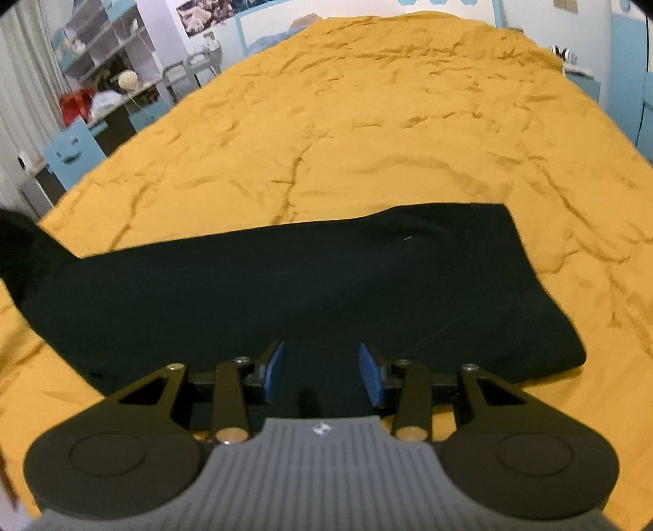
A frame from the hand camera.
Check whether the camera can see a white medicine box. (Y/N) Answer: N
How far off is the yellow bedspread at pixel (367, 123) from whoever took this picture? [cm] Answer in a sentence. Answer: It's about 49.1cm away.
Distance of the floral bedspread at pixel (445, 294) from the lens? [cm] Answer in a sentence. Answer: I can't see the floral bedspread here.
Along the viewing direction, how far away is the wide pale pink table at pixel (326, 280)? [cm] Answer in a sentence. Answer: I can't answer that: there isn't a wide pale pink table in the photo.
